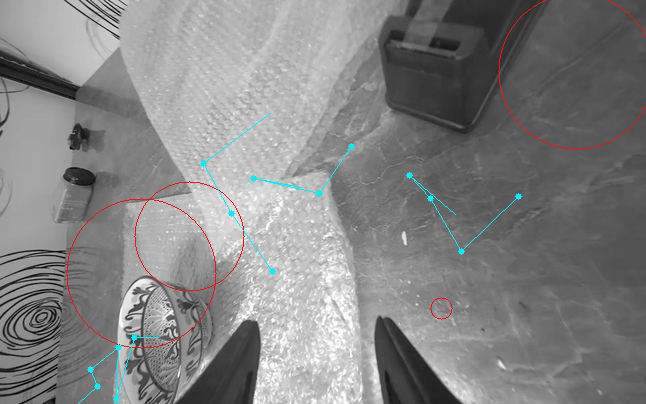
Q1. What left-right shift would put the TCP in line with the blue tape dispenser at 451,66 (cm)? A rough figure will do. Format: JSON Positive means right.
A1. {"right_cm": 6}

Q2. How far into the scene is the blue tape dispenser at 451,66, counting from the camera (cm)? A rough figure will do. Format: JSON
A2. {"answer_cm": 10}

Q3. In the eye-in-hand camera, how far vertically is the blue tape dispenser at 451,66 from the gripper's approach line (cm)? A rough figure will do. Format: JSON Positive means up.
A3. {"up_cm": 9}

